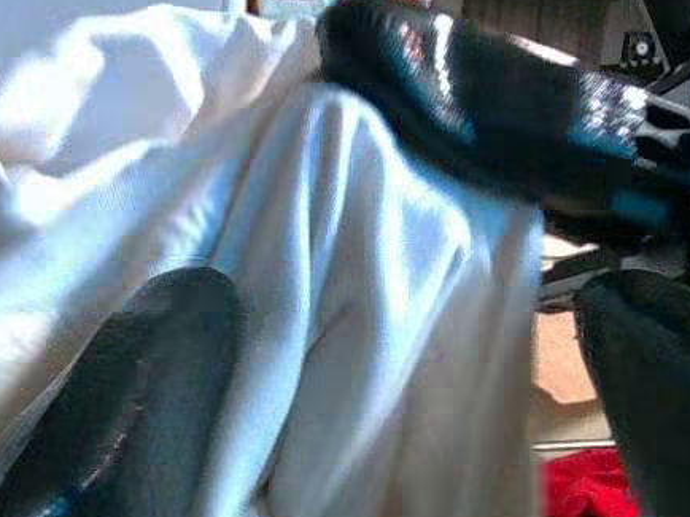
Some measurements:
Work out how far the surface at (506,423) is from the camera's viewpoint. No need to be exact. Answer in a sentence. Along the camera's viewing axis, the surface at (506,423) is 10 centimeters out.
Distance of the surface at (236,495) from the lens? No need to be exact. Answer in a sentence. Seen from the camera, the surface at (236,495) lies at a depth of 9 centimeters.
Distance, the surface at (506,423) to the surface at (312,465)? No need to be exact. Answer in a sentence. The actual distance between the surface at (506,423) and the surface at (312,465) is close to 3 centimeters.
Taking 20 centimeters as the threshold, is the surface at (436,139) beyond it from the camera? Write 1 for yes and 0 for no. 0
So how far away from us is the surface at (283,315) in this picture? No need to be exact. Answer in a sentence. From the lens, the surface at (283,315) is about 10 centimeters away.
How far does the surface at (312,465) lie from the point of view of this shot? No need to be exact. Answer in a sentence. The camera is separated from the surface at (312,465) by 10 centimeters.
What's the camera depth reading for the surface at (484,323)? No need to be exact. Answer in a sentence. The surface at (484,323) sits 10 centimeters from the camera.
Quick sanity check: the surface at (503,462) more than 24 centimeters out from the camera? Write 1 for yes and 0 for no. 0
